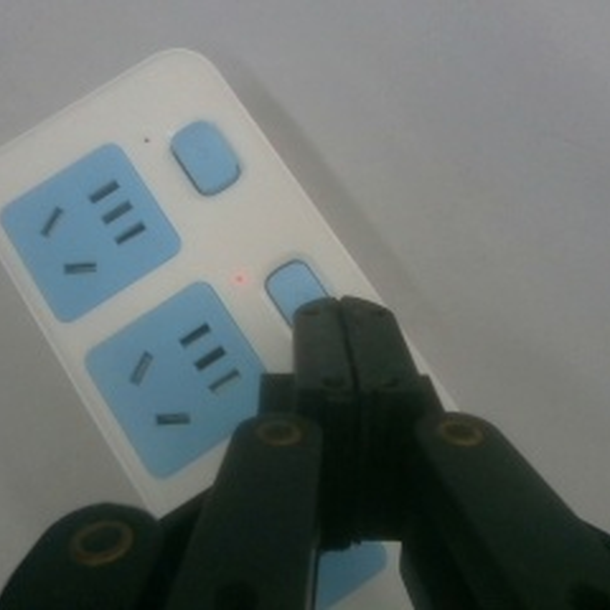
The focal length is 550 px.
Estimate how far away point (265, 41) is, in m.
0.171
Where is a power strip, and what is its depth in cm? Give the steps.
Pixel: (169, 247)
Endpoints: (55, 347), (304, 195)
Apparent span = √((304 - 55)² + (347 - 195)²) = 292 px
Actual span ≈ 6.8 cm
Depth = focal length · actual span / apparent span = 550 · 6.8 / 292 = 12.8 cm
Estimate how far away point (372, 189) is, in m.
0.163
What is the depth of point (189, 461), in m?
0.122
